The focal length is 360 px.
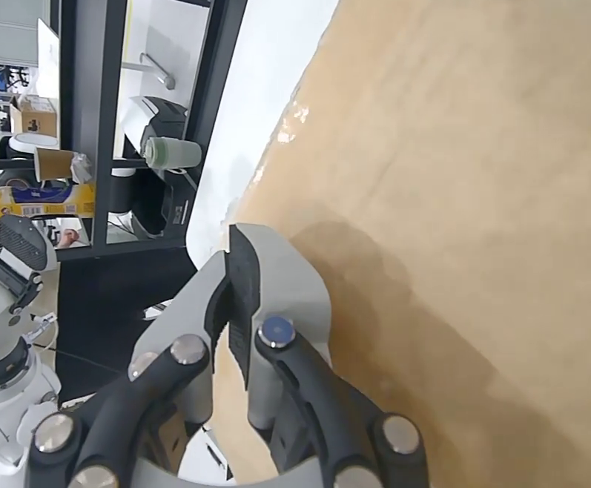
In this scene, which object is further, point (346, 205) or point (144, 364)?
point (346, 205)

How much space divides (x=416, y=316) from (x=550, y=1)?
7.3 cm

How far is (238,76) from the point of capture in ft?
1.356

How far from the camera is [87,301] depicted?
69.1 centimetres

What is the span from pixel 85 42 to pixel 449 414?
0.664 m

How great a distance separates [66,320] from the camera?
65.5 centimetres

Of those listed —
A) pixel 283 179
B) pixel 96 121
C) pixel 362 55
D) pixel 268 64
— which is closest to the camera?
pixel 362 55

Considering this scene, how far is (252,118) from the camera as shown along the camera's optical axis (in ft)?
1.337

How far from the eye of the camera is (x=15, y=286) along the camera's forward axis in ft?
0.889

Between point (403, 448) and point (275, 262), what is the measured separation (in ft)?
0.157

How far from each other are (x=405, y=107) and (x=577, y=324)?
0.058m

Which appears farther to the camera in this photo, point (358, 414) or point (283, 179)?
point (283, 179)

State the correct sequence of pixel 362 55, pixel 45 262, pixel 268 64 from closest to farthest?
pixel 362 55 < pixel 45 262 < pixel 268 64

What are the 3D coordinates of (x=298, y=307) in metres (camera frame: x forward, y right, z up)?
(0.092, 0.000, -0.017)

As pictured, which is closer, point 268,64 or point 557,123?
point 557,123

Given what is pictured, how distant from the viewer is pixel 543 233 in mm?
75

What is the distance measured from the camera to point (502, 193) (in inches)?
3.14

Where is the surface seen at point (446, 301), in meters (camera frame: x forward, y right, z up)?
(0.090, 0.035, -0.014)

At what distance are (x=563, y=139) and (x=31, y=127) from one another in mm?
1572

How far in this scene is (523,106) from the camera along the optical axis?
75 millimetres

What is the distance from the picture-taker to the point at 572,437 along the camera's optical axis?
0.242 feet

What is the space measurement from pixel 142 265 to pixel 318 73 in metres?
0.781

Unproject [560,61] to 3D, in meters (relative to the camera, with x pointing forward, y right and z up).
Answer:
(0.070, 0.050, 0.034)
